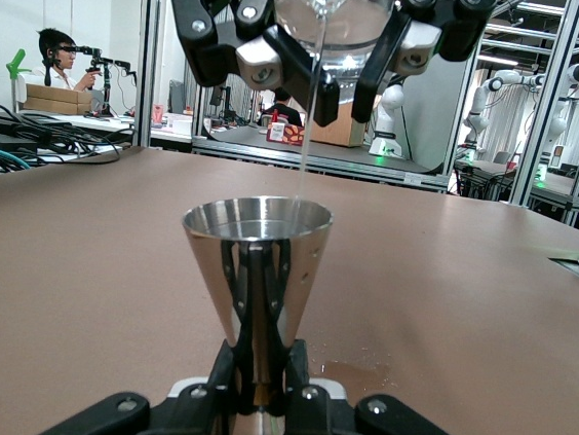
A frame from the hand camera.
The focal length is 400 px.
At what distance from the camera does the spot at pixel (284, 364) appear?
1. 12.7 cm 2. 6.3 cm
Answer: 1. 12.7 cm
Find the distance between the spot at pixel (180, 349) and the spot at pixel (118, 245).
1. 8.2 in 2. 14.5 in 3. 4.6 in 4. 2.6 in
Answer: 1. 8.2 in
